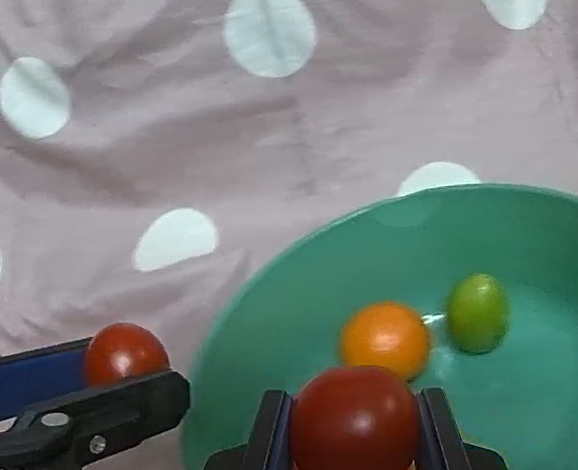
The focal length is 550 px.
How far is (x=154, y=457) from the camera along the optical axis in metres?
0.28

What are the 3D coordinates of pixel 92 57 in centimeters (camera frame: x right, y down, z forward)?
(-15.4, -13.7, 38.9)

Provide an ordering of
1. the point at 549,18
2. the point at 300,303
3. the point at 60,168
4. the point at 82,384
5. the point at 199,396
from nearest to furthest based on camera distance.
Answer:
the point at 82,384 → the point at 199,396 → the point at 300,303 → the point at 549,18 → the point at 60,168

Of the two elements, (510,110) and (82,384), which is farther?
(510,110)

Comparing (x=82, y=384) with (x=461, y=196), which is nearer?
(x=82, y=384)

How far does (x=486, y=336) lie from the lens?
0.25 meters

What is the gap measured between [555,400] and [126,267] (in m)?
0.32

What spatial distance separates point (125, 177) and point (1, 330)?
0.17 m

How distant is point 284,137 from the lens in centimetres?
41.3

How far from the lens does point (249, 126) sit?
1.346ft

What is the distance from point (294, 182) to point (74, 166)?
182 mm

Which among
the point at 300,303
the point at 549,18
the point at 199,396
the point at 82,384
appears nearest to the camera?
the point at 82,384

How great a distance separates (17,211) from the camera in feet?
1.45

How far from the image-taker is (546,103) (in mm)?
371

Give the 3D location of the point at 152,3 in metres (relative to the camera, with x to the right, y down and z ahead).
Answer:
(-0.105, -0.172, 0.374)

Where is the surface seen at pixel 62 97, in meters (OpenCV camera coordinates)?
(-0.184, -0.111, 0.404)

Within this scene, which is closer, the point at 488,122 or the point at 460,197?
the point at 460,197

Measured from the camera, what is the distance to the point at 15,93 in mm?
403

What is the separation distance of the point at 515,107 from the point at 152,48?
0.910 ft

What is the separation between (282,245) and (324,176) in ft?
0.25

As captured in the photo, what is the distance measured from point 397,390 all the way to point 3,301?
40.3 cm

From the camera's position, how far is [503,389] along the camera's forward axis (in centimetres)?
24.5

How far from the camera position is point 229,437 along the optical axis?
216mm
